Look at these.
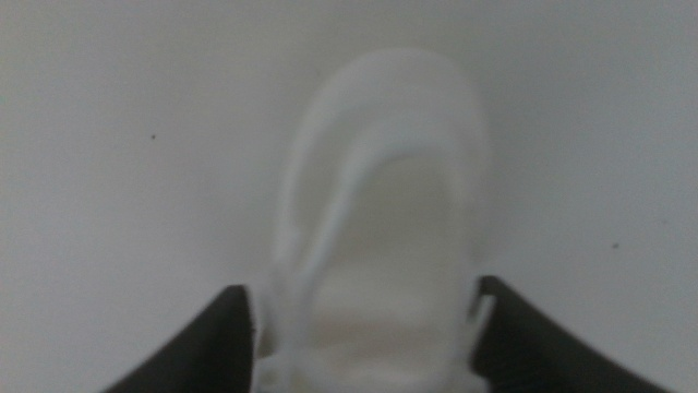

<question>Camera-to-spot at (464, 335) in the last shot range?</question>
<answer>approximately 145 millimeters</answer>
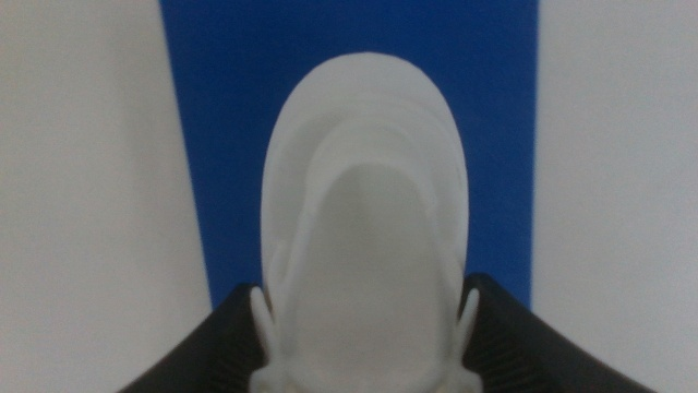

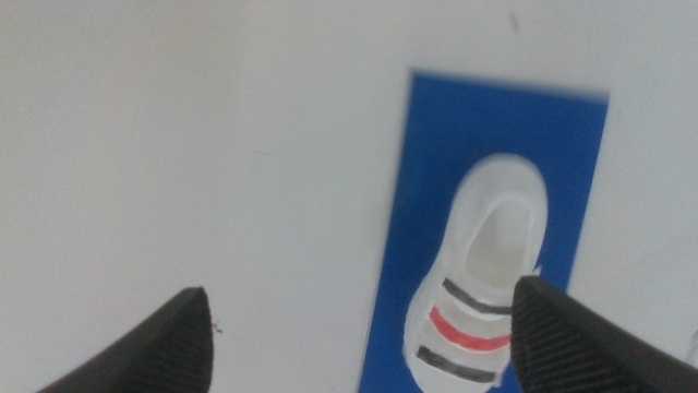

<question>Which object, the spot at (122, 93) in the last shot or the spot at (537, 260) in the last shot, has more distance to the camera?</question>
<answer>the spot at (122, 93) in the last shot</answer>
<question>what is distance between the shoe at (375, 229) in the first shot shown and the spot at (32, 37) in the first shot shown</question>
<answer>approximately 115 millimeters</answer>
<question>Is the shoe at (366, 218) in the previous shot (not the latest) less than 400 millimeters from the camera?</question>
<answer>yep</answer>
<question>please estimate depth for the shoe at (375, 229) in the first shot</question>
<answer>approximately 142 millimeters</answer>
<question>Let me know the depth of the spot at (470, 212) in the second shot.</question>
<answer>approximately 160 millimeters</answer>
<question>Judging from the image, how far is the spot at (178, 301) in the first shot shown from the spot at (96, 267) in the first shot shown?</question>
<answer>approximately 29 millimeters</answer>
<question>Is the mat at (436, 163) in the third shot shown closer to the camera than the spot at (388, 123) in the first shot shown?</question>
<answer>nope</answer>
